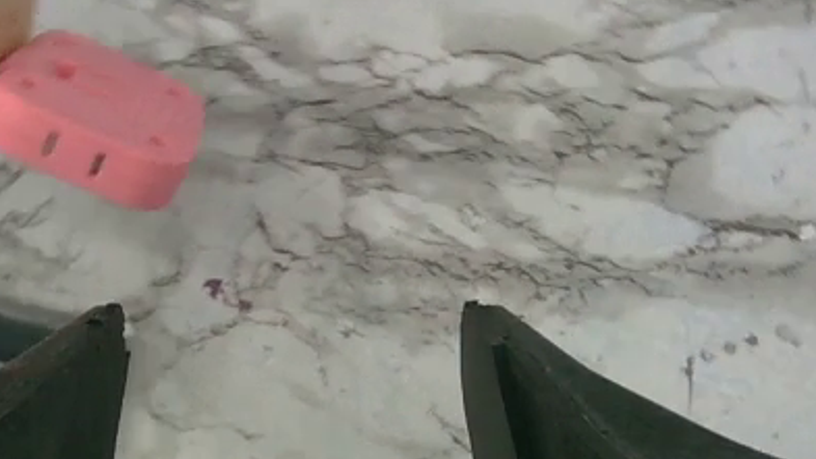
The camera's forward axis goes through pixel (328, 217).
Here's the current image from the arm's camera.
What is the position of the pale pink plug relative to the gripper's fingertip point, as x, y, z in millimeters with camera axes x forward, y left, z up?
(62, 60, 48)

